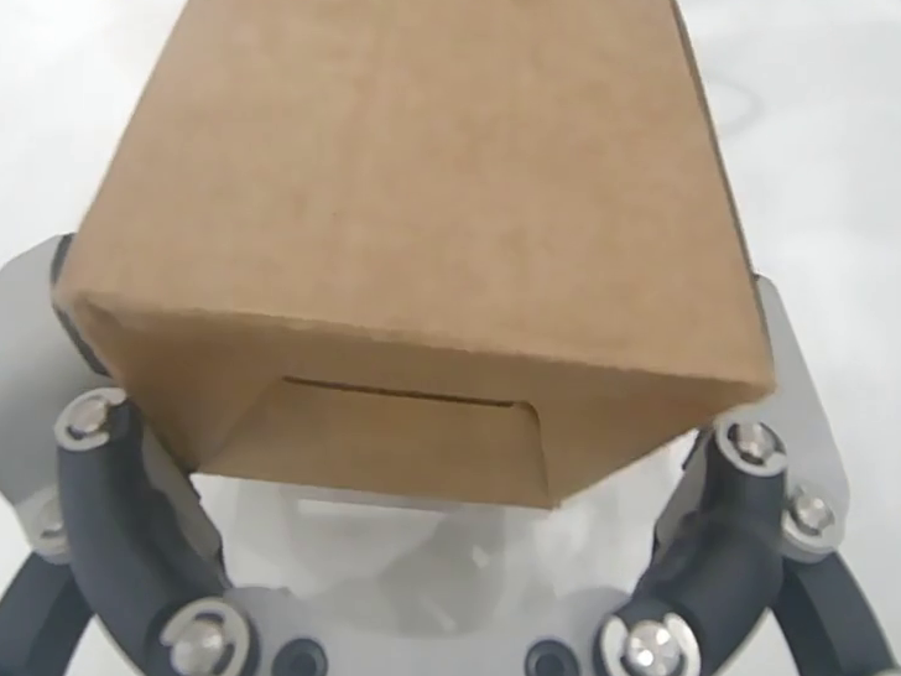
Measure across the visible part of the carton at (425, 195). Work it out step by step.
Actual size ≈ 8.4 cm
Opposite edges: (144, 93), (760, 317)
Apparent size = √((760 − 144)² + (317 − 93)²) = 655 px
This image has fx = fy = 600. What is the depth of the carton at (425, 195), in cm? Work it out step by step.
Depth = focal length × actual size / apparent size = 600 × 8.4 / 655 = 7.7 cm
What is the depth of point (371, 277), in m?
0.07
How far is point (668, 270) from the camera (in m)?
0.07
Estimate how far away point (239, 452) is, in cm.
10.1
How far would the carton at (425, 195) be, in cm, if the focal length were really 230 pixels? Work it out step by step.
Depth = focal length × actual size / apparent size = 230 × 8.4 / 655 = 2.9 cm
